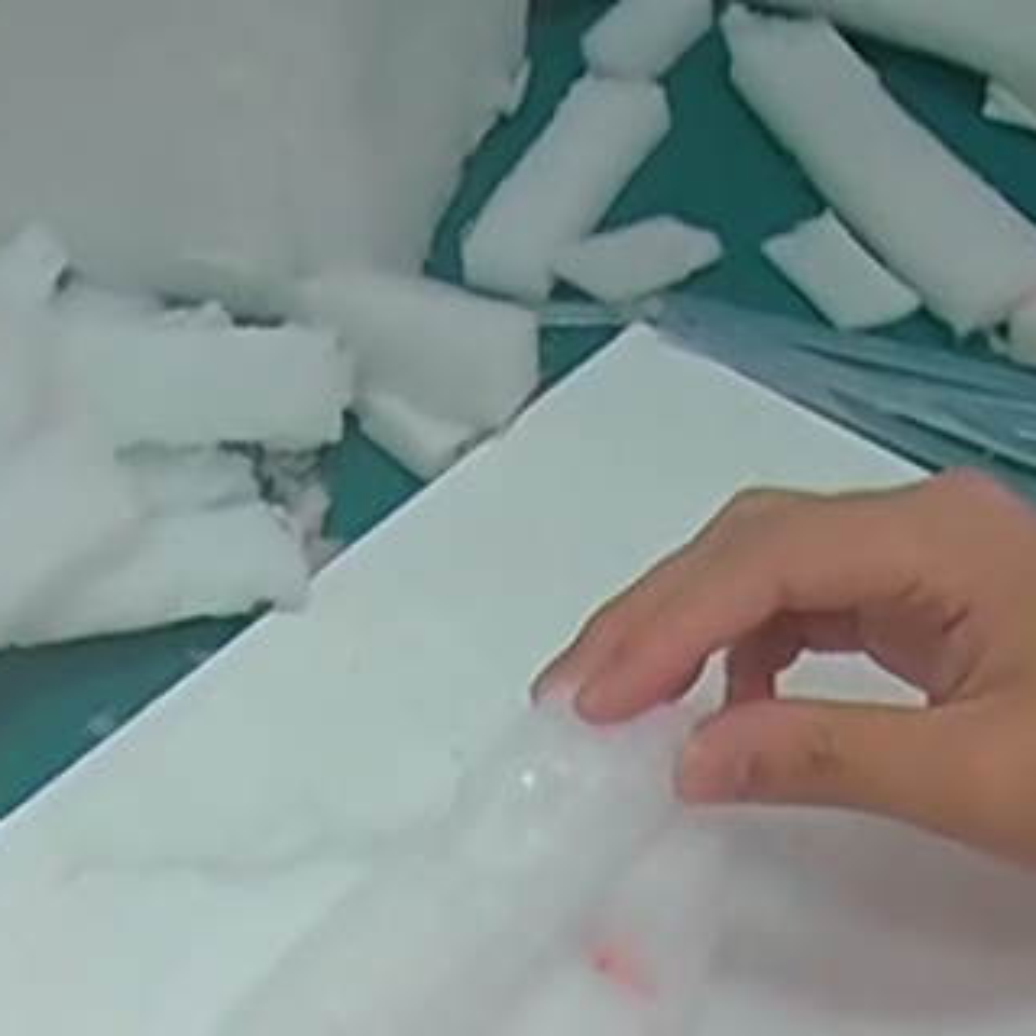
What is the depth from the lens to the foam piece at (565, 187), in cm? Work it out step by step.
Opposite edges: (639, 80), (486, 289)
Real size across the line of sight ≈ 9.0 cm
Size in the image = sqrt((639 - 486)^2 + (289 - 80)^2) = 259 px
Focal length ≈ 1810 px
Distance from the camera = focal length * real size / size in the image = 1810 * 9.0 / 259 = 62.9 cm
